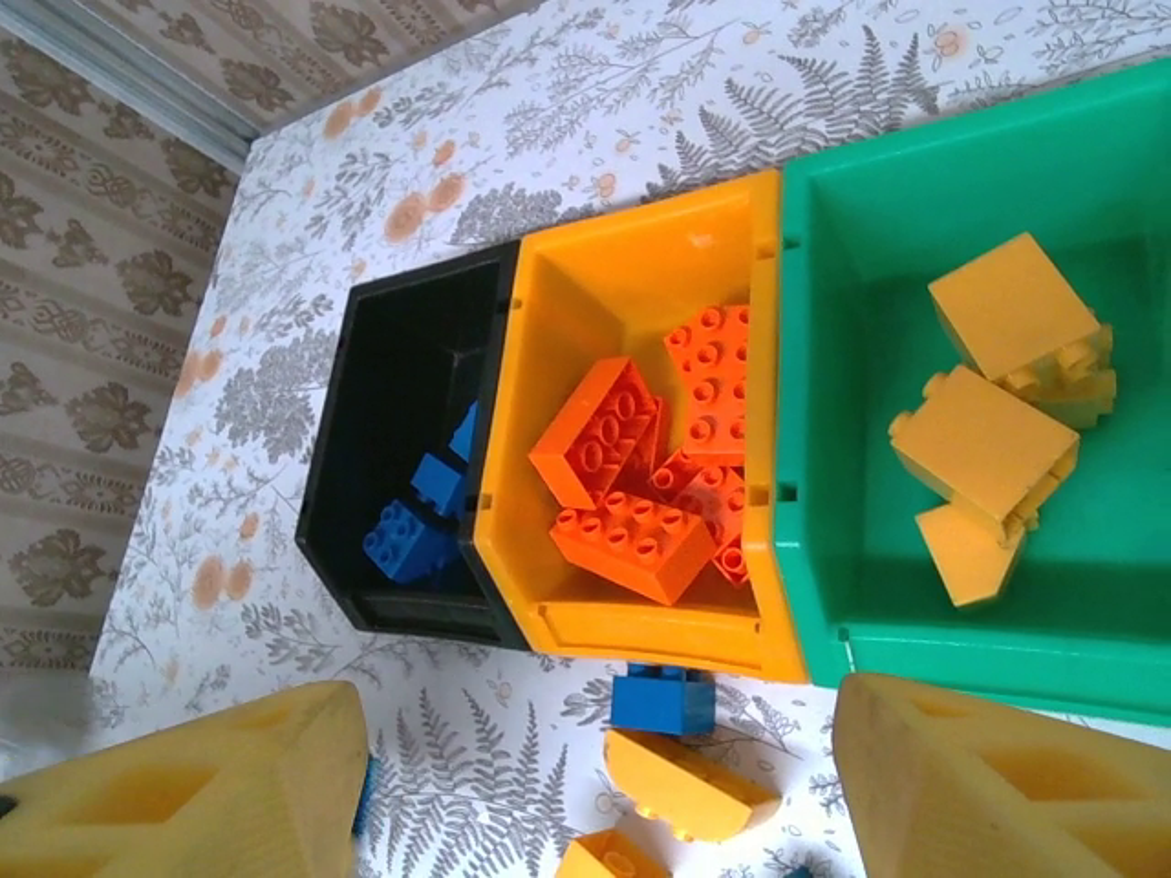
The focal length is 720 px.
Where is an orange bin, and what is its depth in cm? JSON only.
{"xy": [608, 284], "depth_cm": 33.1}
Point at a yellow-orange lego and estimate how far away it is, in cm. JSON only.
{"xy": [672, 785], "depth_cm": 26.0}
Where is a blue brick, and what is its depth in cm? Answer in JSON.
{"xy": [655, 699], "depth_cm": 27.4}
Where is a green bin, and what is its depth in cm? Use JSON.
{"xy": [1067, 165], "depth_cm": 22.5}
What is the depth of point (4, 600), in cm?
59.7
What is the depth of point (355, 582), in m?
0.368
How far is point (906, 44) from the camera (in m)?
0.334
